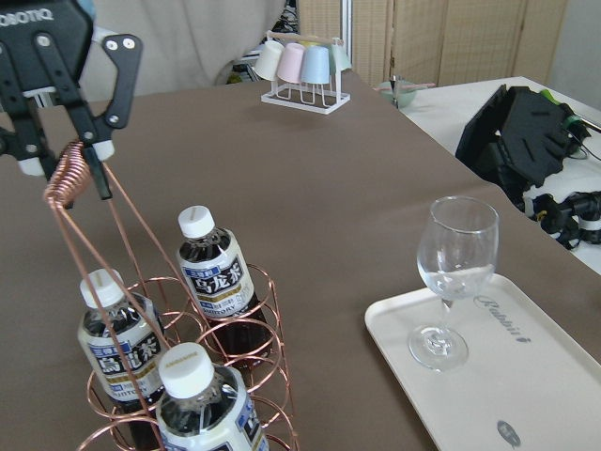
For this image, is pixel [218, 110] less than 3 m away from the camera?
Yes.
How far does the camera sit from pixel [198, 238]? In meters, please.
0.424
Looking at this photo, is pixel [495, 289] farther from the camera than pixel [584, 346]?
Yes.
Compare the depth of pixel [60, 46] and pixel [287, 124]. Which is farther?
pixel [287, 124]
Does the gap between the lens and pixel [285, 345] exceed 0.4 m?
Yes.
